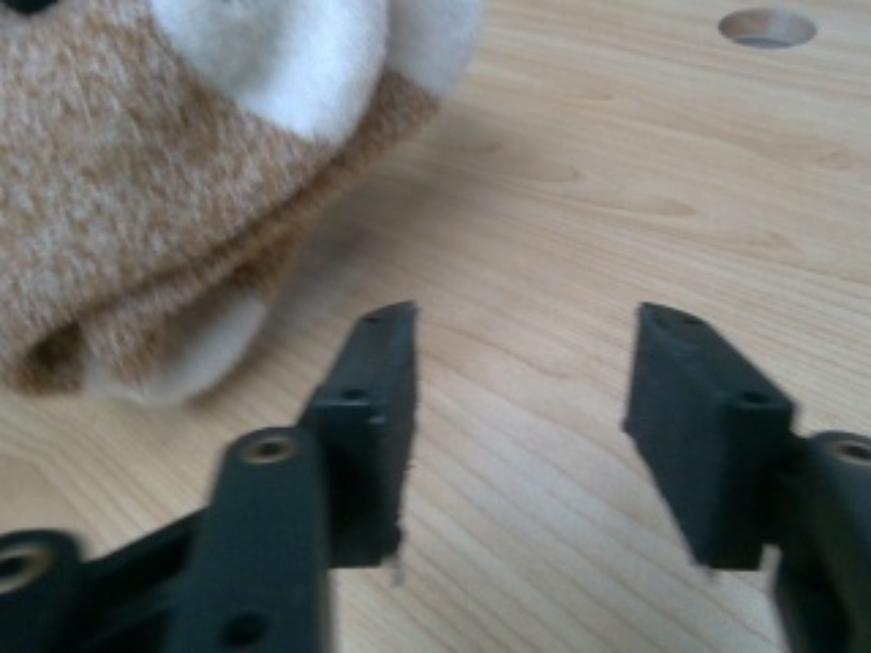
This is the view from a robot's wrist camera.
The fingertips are 6.6 centimetres off the table.
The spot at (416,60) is 7.3 centimetres above the table.
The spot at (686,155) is 0.0 centimetres above the table.
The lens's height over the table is 15.7 centimetres.
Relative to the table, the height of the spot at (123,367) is 3.7 centimetres.
